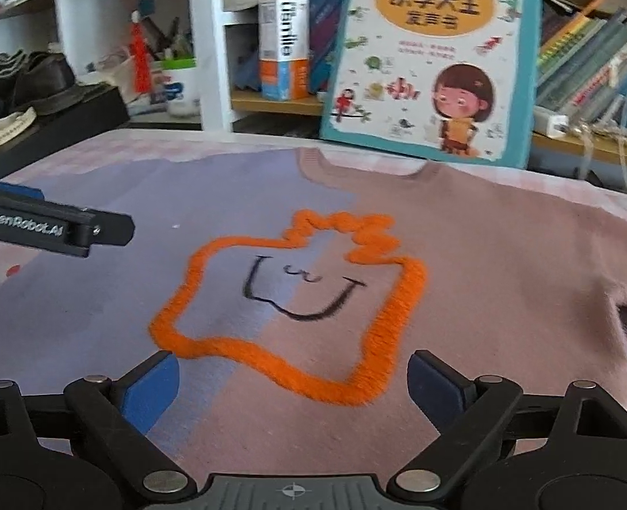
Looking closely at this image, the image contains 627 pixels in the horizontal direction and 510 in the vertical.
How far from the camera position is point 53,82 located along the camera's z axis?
547mm

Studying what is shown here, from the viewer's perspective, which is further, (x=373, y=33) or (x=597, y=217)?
(x=373, y=33)

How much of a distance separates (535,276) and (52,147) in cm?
64.3

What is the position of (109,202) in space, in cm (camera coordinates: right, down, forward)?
(-19.0, -4.9, 36.7)

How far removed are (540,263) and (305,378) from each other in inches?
7.29

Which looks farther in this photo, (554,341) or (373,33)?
(373,33)

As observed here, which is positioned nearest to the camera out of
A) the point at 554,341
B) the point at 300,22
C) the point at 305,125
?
the point at 554,341

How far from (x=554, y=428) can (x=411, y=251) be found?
21.8cm

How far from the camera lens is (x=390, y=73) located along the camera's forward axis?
47.2 cm

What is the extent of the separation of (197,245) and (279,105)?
0.337 m

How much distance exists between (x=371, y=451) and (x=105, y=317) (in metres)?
0.165

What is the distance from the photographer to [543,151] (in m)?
0.453

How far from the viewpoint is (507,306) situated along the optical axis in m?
0.230

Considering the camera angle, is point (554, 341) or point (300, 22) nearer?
point (554, 341)

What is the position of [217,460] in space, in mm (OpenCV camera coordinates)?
(-36, 79, 149)

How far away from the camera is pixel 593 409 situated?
0.074m

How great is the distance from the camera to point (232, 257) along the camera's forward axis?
0.885ft

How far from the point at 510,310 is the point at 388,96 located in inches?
13.07

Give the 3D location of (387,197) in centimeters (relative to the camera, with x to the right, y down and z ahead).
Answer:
(6.4, -4.9, 36.0)

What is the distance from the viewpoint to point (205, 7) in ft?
1.645

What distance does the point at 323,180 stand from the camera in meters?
0.399

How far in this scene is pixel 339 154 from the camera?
1.565 ft

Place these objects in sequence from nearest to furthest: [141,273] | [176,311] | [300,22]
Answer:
[176,311]
[141,273]
[300,22]
